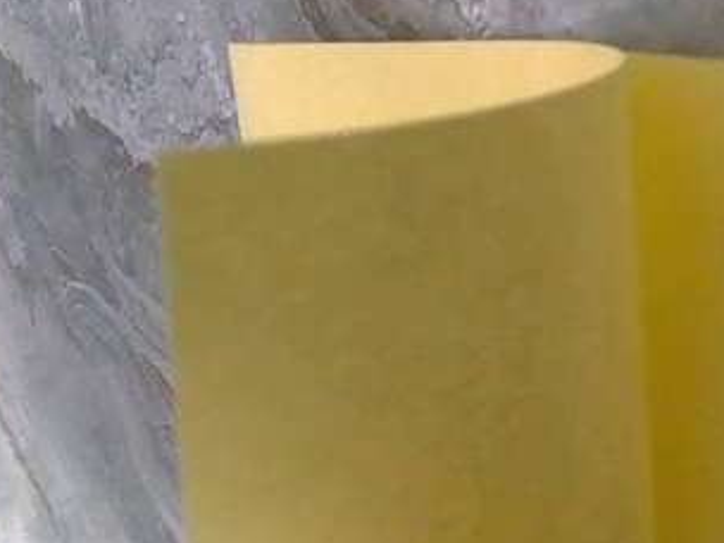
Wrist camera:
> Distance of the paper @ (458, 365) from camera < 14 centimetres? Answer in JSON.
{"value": true}
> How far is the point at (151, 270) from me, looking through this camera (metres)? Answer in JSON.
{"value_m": 0.159}
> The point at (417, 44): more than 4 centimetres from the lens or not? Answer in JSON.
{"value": true}
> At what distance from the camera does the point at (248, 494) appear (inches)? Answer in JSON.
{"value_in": 3.7}
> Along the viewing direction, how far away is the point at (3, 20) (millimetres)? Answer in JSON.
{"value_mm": 198}
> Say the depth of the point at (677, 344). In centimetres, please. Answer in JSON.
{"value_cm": 6.3}
